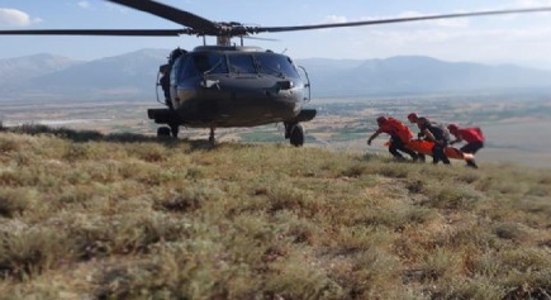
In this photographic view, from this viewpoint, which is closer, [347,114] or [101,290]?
[101,290]

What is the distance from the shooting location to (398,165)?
10.7m

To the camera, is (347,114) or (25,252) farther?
(347,114)

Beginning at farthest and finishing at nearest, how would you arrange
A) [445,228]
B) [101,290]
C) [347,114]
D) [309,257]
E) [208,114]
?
[347,114], [208,114], [445,228], [309,257], [101,290]

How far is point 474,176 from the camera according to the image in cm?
1041

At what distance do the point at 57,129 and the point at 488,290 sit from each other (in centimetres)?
963

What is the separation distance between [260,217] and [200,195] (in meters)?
0.92

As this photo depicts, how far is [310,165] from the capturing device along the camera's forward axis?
9.74 meters

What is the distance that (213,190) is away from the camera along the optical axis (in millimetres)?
6220

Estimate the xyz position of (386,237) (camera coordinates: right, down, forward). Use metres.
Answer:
(1.34, 1.05, 5.45)

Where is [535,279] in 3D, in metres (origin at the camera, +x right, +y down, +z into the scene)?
(2.76, 1.38, 4.71)

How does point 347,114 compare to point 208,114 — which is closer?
point 208,114

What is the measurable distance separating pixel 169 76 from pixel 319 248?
29.5 feet

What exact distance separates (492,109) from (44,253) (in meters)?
18.4

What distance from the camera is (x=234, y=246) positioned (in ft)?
14.3

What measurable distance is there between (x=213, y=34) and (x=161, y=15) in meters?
2.54

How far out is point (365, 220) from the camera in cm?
620

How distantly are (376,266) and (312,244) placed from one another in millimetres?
897

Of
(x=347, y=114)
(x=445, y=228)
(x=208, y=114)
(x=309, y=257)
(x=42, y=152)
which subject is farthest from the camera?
(x=347, y=114)

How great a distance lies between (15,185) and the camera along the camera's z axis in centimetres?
607

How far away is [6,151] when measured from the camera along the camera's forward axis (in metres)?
7.98

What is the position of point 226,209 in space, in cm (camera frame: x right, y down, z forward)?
(-58, 71, 567)

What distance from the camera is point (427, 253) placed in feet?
17.4
